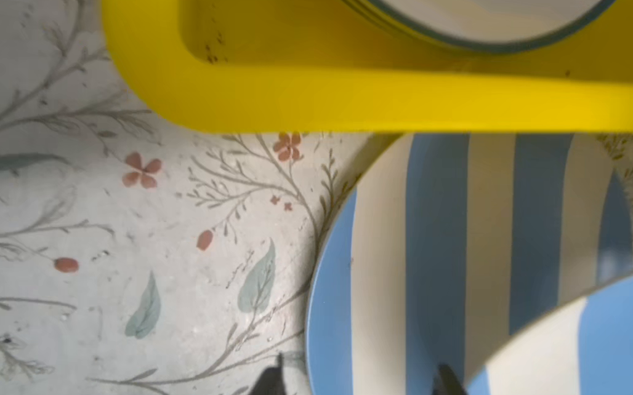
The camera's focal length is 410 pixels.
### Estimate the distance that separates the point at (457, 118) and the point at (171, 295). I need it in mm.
roughly 140 mm

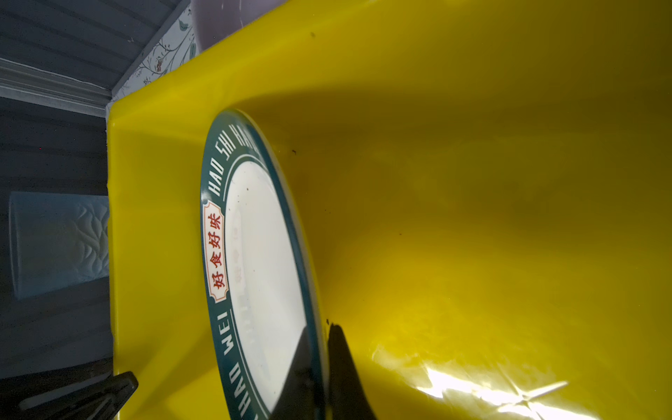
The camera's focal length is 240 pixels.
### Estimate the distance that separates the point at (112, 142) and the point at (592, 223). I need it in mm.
roughly 280 mm

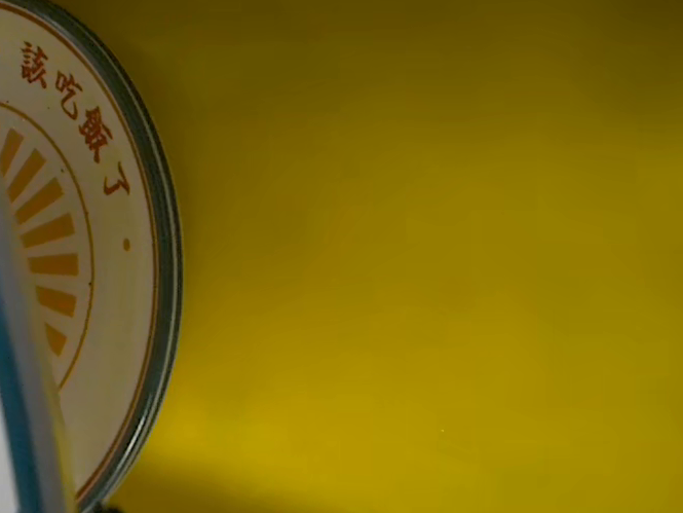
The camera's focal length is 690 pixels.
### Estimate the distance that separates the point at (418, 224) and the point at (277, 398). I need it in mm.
roughly 65 mm

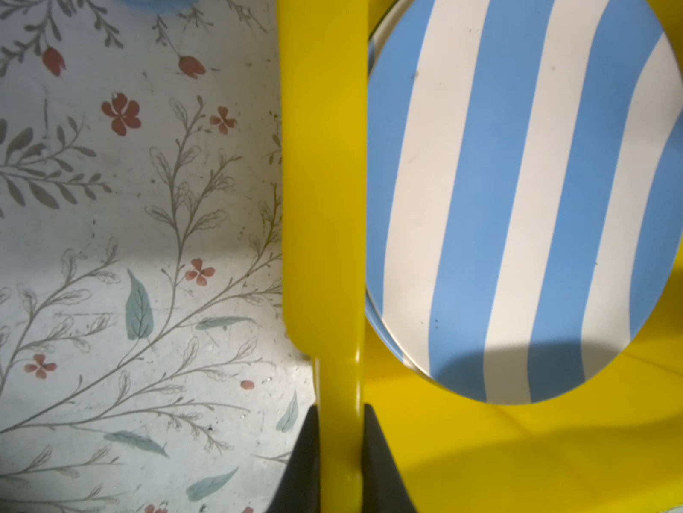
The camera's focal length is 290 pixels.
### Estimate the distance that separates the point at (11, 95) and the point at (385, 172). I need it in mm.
roughly 168 mm

